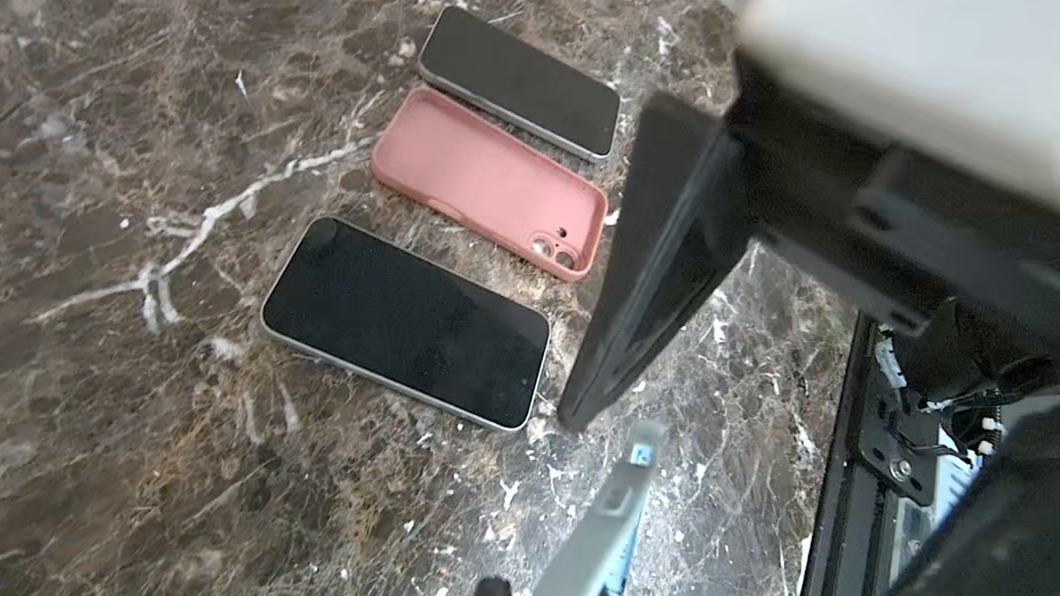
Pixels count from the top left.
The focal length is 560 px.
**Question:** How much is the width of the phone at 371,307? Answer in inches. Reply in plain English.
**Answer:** I'd estimate 2.8 inches.

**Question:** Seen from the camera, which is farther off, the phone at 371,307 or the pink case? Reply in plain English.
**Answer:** The pink case, by depth.

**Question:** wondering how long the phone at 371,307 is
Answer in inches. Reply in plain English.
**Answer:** I'd put the phone at 371,307 at 5.8 inches.

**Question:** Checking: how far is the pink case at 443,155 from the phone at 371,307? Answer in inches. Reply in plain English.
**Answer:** That's roughly 4.3 inches.

